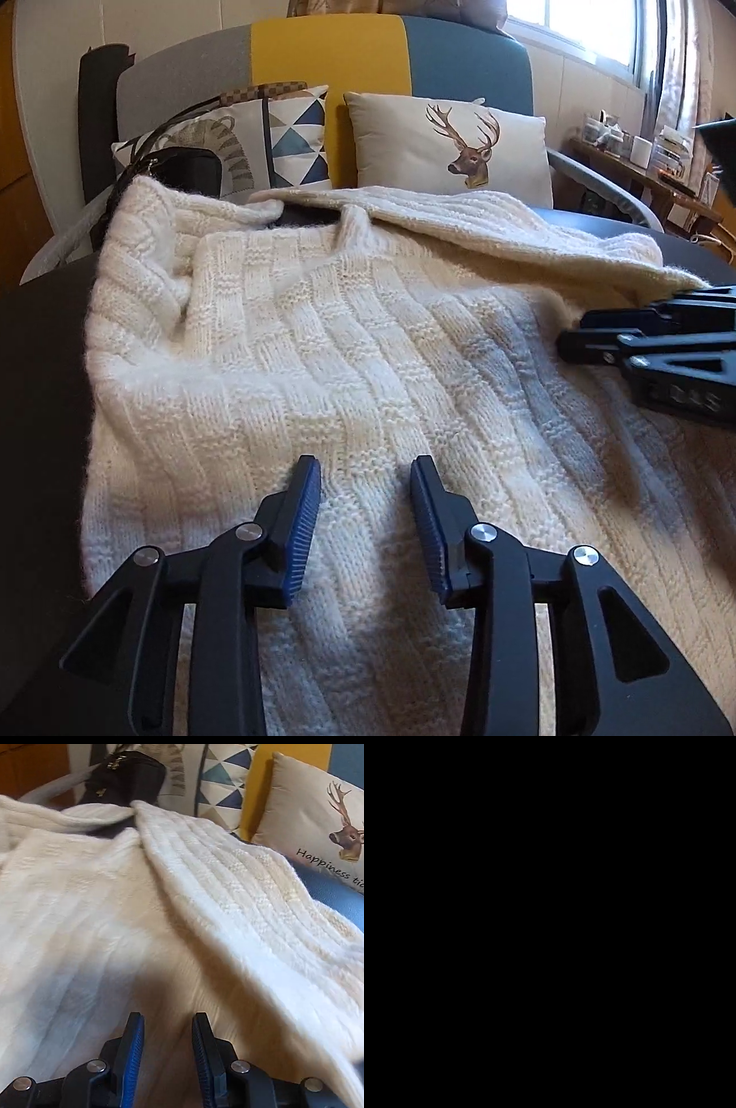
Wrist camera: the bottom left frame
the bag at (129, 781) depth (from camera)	58 cm.
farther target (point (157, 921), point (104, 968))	Point (157, 921).
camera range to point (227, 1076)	7 cm.
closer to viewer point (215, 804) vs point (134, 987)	Point (134, 987).
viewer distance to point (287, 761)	54 cm.
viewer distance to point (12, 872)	21 cm.
